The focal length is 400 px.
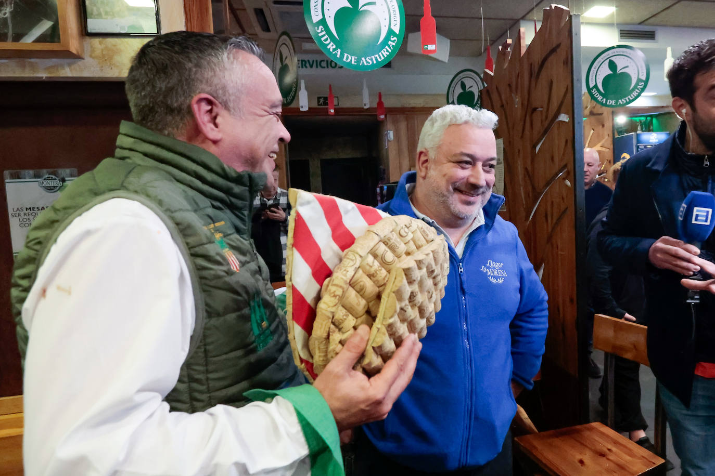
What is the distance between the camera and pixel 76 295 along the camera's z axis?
1.72ft

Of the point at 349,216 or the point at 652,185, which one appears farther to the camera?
the point at 652,185

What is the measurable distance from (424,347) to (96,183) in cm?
107

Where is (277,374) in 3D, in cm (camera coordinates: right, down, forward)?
(-17, 28, 84)

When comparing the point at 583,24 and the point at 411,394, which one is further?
the point at 583,24

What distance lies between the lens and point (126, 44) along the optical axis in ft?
5.79

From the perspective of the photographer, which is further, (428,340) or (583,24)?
(583,24)

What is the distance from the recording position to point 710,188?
1.51 meters

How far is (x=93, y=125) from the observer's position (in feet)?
6.61

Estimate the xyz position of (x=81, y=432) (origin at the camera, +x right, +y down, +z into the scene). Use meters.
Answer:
(-0.34, 0.24, 0.49)

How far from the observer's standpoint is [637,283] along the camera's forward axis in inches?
123

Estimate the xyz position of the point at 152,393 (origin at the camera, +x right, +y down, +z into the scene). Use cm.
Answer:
(-28, 21, 55)

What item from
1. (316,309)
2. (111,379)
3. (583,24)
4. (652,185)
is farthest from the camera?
(583,24)

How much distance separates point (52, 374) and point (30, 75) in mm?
1770

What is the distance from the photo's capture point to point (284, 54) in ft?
9.04

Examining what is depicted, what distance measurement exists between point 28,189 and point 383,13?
1911mm

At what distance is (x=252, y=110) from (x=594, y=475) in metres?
1.79

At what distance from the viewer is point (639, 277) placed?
3.12m

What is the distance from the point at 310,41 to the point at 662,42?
5279 mm

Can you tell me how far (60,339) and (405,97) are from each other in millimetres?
6733

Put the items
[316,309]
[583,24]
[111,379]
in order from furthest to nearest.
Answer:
[583,24]
[316,309]
[111,379]

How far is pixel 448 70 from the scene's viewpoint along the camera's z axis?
6.68m

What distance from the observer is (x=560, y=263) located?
2229 millimetres
